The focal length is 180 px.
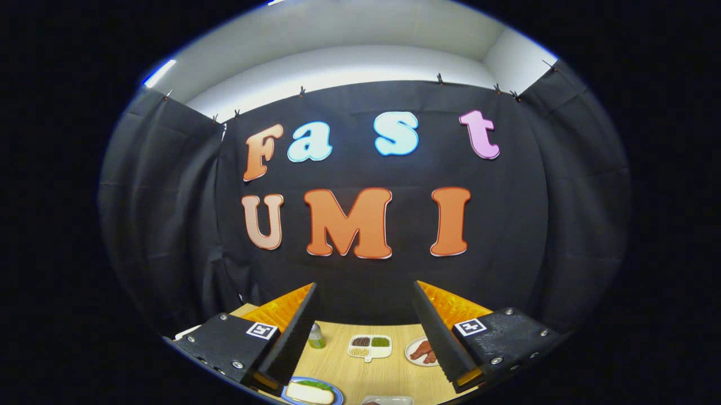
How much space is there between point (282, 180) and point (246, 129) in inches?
21.12

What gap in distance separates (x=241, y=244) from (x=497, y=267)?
136.8 cm

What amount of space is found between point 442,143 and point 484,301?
2.767ft

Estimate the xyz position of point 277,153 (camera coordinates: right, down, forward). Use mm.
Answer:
(-437, -318, 804)

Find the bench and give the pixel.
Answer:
(372,371)

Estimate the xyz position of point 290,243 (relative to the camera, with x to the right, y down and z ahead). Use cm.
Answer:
(-35.9, 18.2, 81.1)

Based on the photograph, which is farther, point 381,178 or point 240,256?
point 240,256

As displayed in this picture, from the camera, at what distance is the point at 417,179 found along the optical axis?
674 millimetres

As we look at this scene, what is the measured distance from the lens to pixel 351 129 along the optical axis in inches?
28.20

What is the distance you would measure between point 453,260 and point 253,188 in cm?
104.5

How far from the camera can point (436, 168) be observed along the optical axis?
658mm

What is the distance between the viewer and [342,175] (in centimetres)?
73.1

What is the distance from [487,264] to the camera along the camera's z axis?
2.090ft

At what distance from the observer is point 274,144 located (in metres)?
0.81

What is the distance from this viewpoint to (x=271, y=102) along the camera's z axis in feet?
2.93

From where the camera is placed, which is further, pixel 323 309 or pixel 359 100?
pixel 323 309

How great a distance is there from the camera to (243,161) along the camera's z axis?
86.3cm
